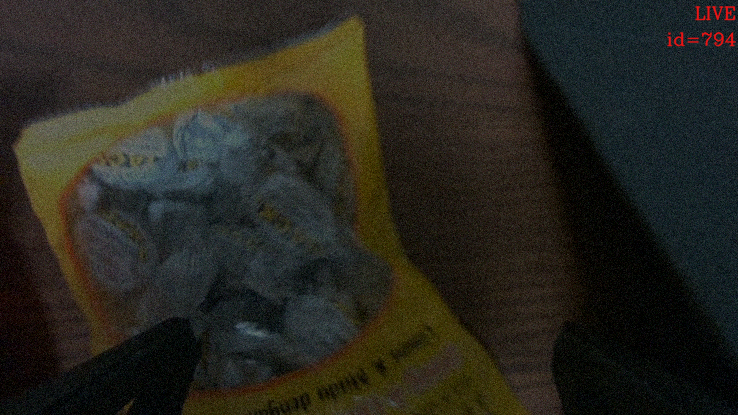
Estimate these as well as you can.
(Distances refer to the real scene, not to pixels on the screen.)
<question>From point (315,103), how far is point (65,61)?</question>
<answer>95 mm</answer>
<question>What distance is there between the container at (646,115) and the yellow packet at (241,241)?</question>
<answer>152 mm</answer>
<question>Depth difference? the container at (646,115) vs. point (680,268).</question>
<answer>46 mm</answer>
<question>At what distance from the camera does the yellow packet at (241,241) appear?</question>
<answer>98 mm</answer>
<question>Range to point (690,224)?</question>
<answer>106 mm</answer>
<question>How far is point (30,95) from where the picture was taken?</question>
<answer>124 mm</answer>
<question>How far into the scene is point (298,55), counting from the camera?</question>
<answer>114 mm</answer>
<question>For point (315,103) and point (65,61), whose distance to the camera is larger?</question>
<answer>point (65,61)</answer>
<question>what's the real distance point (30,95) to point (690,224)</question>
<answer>211 mm</answer>
